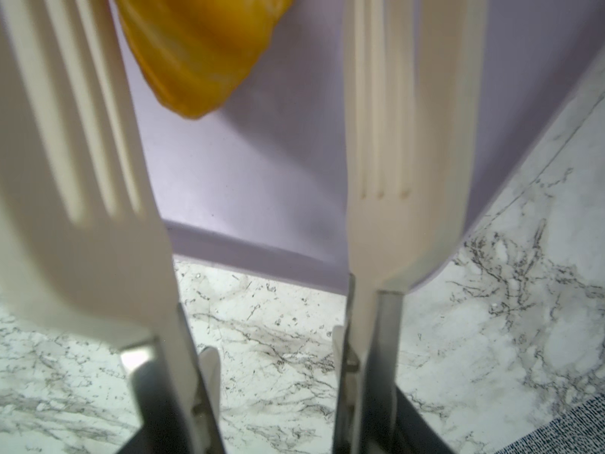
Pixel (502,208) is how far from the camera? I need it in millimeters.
The camera is 150 millimeters from pixel (502,208).
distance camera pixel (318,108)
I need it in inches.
Estimated at 4.0 inches.
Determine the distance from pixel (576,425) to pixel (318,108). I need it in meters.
Straight line: 0.518 meters.
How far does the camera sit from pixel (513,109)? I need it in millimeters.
117 millimeters from the camera.
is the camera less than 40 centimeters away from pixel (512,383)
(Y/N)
Y
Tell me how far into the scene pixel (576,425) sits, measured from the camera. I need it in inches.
14.2 inches or so.
